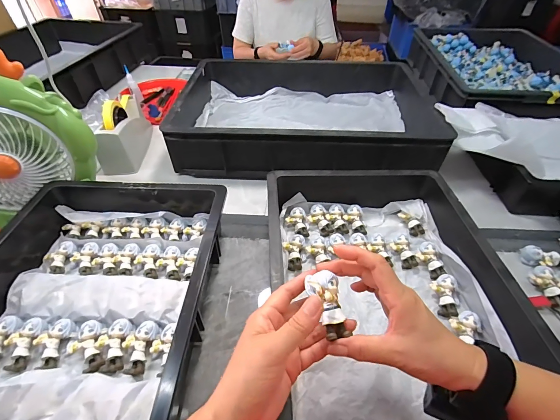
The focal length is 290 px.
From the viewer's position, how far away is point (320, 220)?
53.2 cm

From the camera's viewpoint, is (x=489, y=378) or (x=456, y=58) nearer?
(x=489, y=378)

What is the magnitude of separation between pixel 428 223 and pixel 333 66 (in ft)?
1.762

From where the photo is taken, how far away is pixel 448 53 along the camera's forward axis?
95.9 cm

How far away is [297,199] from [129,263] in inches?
11.73

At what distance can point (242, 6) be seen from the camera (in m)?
1.137

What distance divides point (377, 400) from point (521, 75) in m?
0.971

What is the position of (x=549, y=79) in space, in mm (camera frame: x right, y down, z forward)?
(743, -359, 807)

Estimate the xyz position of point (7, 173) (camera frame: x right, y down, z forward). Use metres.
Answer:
(-0.416, -0.056, 0.447)

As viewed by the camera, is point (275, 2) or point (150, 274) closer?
point (150, 274)

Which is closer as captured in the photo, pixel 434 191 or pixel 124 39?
pixel 434 191

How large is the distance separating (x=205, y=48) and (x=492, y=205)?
2.230 m

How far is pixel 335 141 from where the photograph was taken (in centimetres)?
57.5

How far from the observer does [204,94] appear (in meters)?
0.806

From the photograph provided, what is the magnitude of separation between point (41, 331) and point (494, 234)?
75.4 cm

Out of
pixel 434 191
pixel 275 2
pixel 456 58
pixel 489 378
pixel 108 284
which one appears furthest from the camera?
pixel 275 2

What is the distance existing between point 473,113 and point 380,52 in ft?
5.571

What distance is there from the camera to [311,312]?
23.9 cm

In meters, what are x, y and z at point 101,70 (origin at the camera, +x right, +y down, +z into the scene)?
(-0.546, -0.426, 0.896)

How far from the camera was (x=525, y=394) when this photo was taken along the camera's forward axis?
0.795 ft

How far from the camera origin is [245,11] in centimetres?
114.8

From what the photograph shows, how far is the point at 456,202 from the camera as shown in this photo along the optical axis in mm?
481

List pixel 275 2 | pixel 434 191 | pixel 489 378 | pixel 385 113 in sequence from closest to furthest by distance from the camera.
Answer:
pixel 489 378
pixel 434 191
pixel 385 113
pixel 275 2
